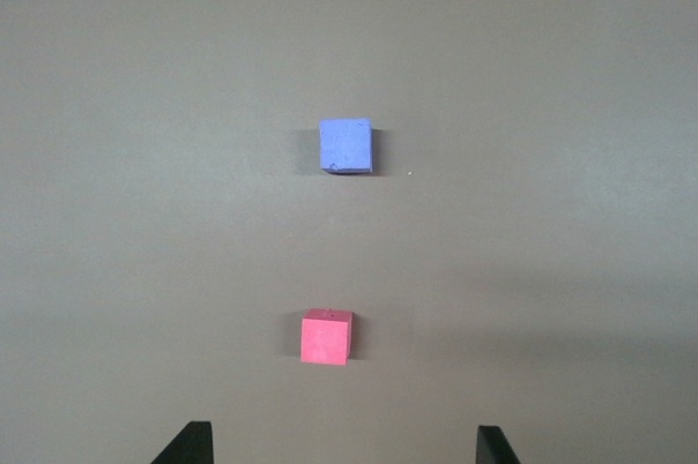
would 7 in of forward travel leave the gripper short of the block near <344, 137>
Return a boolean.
true
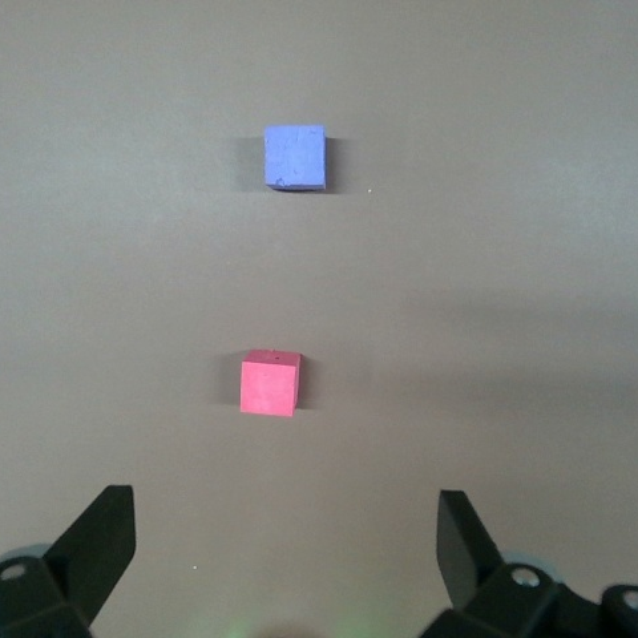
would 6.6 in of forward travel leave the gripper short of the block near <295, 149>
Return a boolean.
true
